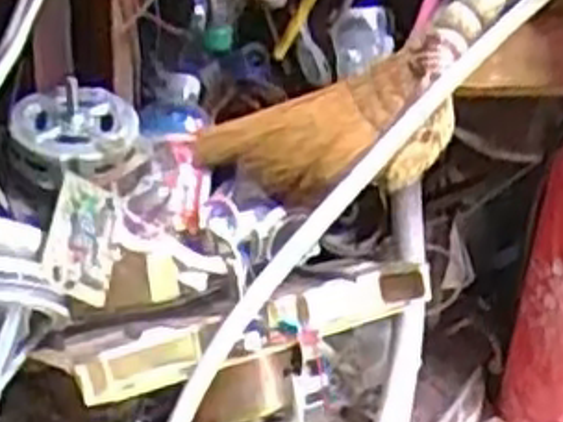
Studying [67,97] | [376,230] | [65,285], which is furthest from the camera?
[376,230]

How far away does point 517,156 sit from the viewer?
3.989 feet

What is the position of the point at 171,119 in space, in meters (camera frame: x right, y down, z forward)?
(-0.110, -0.091, 1.175)

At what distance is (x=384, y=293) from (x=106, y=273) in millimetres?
259

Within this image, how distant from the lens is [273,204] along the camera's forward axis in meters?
1.163

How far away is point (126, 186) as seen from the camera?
107.0cm

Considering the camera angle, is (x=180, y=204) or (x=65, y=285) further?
(x=180, y=204)

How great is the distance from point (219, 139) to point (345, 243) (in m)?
0.177

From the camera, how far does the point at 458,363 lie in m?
1.235

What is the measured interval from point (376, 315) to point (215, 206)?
203mm

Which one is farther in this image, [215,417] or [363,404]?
[363,404]

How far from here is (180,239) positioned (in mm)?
1098

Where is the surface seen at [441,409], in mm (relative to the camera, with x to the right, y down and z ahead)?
(168, 208, 1182)

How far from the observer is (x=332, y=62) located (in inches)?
48.86

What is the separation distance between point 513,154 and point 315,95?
0.732 ft

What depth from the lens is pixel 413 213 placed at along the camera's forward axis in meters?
1.220

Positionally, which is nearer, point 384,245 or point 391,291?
point 391,291

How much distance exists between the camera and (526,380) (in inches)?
48.49

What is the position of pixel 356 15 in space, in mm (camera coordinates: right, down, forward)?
(79, -204, 1222)

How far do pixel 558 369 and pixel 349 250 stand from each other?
0.254 metres

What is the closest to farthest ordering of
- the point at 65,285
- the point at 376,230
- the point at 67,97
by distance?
the point at 65,285 → the point at 67,97 → the point at 376,230

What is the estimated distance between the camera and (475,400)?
1213 millimetres

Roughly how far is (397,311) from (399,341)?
0.029 meters
